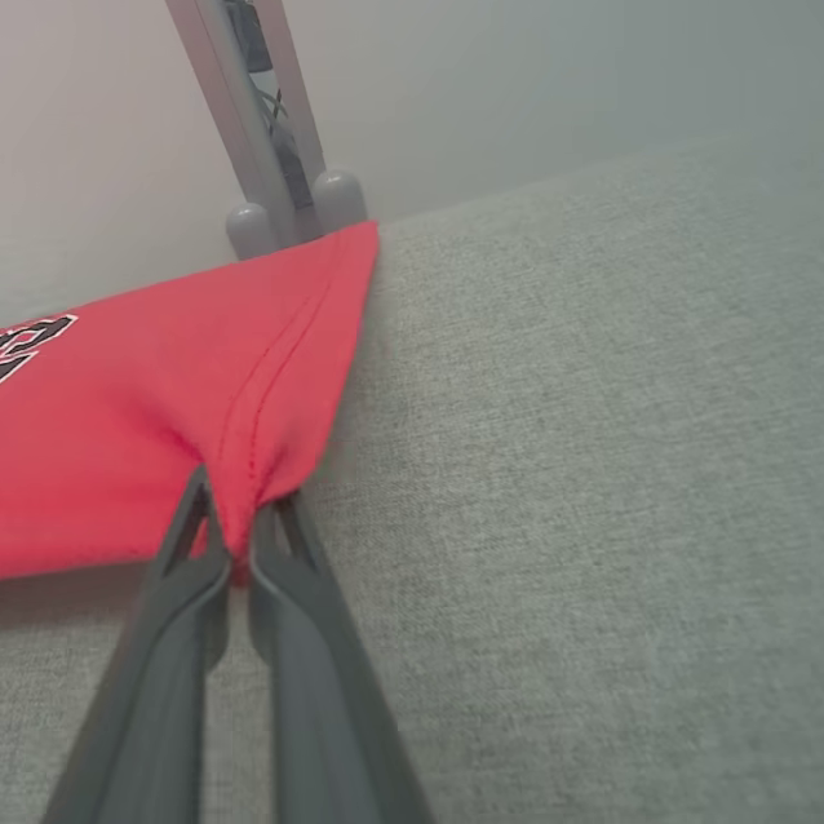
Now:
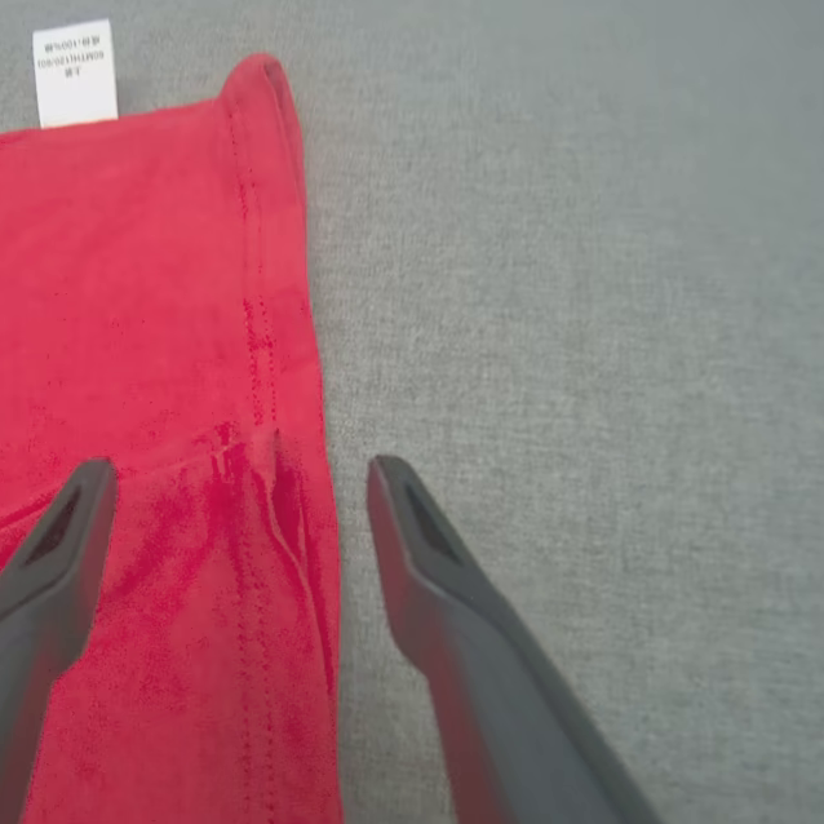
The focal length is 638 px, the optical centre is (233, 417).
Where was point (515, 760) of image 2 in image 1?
on the gripper
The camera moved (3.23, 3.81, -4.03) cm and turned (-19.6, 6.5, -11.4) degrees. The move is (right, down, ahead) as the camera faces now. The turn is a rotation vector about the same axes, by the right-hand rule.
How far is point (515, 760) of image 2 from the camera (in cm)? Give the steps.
Same point in image 1: it moves with the camera, so can't triangulate
Depth by eye ≈ 6.2 cm
